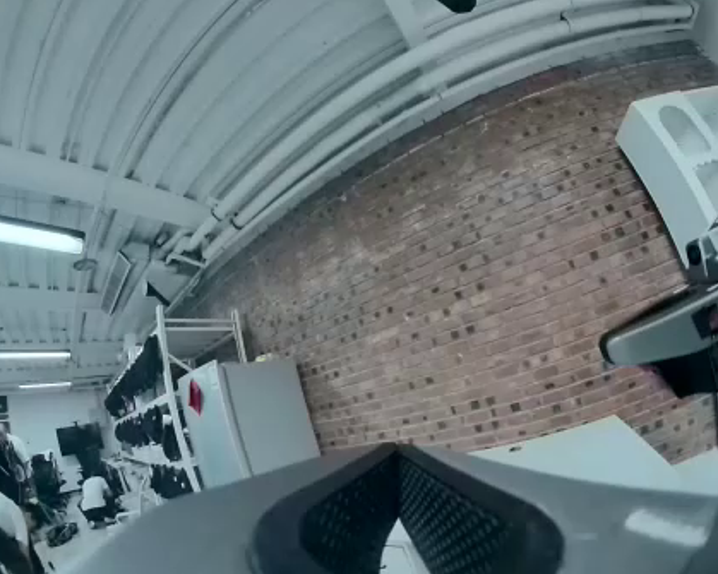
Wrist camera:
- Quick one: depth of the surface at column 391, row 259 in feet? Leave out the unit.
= 4.5
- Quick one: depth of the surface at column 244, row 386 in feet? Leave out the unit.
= 4.0
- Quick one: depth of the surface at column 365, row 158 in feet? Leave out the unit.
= 5.2
